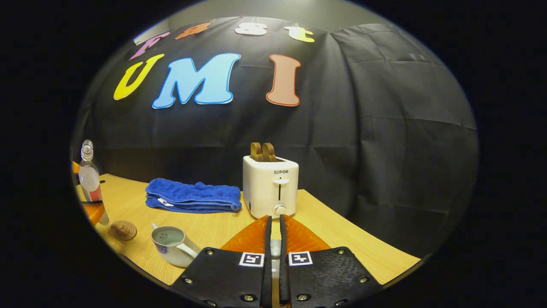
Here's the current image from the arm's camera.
Operator: Range to the folded blue towel at 192,196?
A. 54.8 cm B. 34.1 cm
Robot: B.
Operator: Range to point 245,111?
A. 31.8 cm B. 49.2 cm C. 13.3 cm D. 20.6 cm
Robot: B.
Operator: Range to the wooden table at 342,244?
A. 84.2 cm B. 19.7 cm C. 32.0 cm D. 51.9 cm
Robot: B.
Operator: Range to point 192,118?
A. 74.4 cm B. 42.9 cm
Robot: B.
Operator: Range to the white toaster at 270,186?
A. 30.5 cm B. 6.7 cm C. 11.1 cm D. 18.4 cm
Robot: A.
Operator: Range to point 204,64?
A. 5.2 cm B. 10.3 cm C. 39.8 cm D. 20.2 cm
Robot: C.
Operator: Distance, the white toaster at 270,186 to the wooden table at 342,244?
A. 47.5 cm B. 21.9 cm
Robot: B.
Operator: What's the range from the camera to point 282,129?
A. 149.0 cm B. 90.8 cm C. 55.4 cm
Robot: C.
